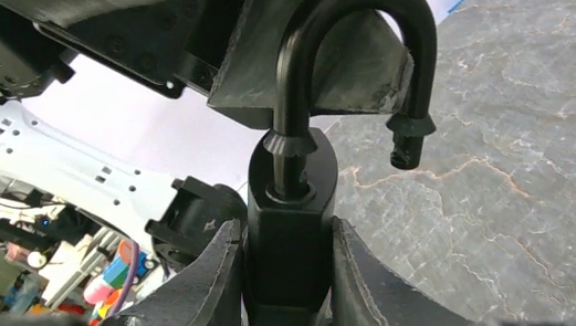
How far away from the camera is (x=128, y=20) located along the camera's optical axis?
0.138 meters

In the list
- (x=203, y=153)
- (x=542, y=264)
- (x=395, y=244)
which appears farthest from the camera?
(x=203, y=153)

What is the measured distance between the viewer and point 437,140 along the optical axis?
0.464 m

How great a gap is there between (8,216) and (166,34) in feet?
4.495

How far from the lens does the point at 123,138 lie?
0.745 metres

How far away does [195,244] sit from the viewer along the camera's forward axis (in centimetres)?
41.8

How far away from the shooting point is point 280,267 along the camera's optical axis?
0.404ft

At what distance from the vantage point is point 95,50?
0.446 ft

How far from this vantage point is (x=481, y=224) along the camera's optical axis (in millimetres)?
354

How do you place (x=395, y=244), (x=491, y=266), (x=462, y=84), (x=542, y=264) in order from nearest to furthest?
1. (x=542, y=264)
2. (x=491, y=266)
3. (x=395, y=244)
4. (x=462, y=84)

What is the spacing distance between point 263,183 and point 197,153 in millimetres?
662

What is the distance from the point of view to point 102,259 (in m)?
1.273

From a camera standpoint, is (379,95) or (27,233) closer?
(379,95)

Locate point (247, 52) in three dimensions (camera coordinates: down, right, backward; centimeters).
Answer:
(-3.2, -1.2, -13.9)

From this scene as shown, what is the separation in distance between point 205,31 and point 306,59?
2.44 inches

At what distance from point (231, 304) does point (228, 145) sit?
683mm

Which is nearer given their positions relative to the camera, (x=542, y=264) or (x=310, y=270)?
(x=310, y=270)

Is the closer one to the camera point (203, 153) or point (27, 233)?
point (203, 153)

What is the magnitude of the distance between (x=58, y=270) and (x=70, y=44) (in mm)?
1333

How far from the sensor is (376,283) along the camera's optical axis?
0.091m

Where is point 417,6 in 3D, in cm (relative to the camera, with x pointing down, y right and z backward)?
(-3.6, 3.0, -11.0)

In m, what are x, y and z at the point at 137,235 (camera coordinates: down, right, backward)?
(0.066, -0.135, -0.428)

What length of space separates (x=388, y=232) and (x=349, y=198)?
96 millimetres
